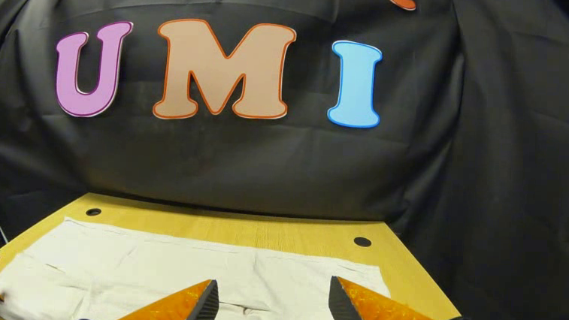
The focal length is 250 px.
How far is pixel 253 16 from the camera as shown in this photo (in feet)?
1.82

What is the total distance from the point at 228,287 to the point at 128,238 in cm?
28.4

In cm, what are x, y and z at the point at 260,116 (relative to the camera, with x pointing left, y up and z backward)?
(6.1, 12.9, -61.4)

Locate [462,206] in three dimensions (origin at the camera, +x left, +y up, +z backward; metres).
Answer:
(-0.661, -0.173, -0.698)

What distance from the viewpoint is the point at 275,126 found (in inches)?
24.90

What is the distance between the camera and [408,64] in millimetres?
685

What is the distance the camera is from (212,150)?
612mm

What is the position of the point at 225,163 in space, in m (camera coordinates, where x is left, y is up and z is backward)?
(0.155, -0.009, -0.630)

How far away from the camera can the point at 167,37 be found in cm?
49.7

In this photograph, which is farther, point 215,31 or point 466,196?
point 466,196

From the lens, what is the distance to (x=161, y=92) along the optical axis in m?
0.53

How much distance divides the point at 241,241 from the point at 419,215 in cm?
66.0

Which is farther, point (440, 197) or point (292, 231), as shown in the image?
point (440, 197)

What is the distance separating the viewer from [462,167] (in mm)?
725

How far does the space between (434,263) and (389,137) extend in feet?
1.98

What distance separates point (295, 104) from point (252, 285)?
0.51 metres

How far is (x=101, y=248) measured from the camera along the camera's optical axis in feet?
1.28

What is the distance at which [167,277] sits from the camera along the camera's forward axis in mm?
372

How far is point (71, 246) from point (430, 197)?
3.696 ft

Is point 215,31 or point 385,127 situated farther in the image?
point 385,127

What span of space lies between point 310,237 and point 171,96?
56.4 cm
